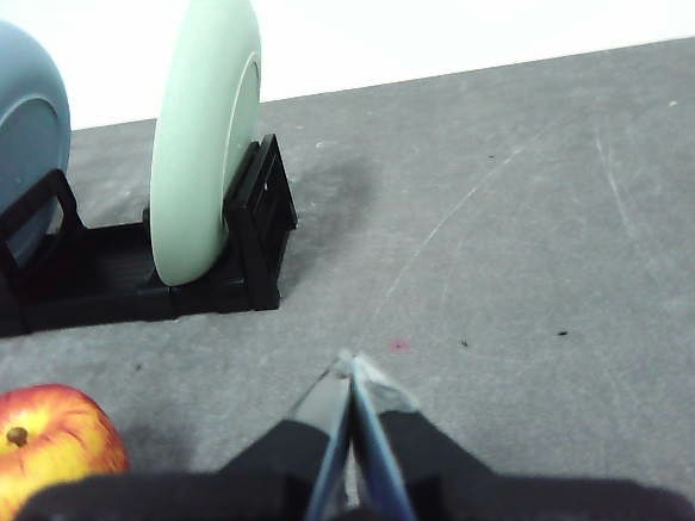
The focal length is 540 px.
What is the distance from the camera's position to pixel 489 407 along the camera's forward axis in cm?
26.4

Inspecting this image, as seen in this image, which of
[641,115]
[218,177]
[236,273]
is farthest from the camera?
[641,115]

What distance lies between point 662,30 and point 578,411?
64.1cm

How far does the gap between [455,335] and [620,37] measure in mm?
586

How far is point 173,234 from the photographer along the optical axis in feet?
0.955

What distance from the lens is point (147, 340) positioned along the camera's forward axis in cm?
35.6

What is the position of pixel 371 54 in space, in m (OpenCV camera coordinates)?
(0.032, -0.276, 0.723)

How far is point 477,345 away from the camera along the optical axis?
0.985 ft

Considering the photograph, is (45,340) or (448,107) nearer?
(45,340)

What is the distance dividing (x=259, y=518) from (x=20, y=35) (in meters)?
0.408

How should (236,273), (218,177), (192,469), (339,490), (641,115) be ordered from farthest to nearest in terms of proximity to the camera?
(641,115)
(236,273)
(218,177)
(192,469)
(339,490)

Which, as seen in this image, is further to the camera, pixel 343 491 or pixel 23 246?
pixel 23 246

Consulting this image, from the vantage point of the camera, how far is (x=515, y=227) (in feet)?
1.287

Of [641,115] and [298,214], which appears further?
[641,115]

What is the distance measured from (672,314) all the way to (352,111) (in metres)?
0.464

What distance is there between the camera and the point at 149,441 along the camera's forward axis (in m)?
0.283

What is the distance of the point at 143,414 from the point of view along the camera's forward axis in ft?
0.985

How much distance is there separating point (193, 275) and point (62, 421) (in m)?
0.131

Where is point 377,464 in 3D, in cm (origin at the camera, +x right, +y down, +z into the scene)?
(0.5, 3.5, 9.2)

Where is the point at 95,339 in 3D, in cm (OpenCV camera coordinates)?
(-17.0, 5.3, 36.6)

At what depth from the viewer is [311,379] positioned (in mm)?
300

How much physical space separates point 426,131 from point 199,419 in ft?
1.304

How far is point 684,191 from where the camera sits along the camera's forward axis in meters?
0.392
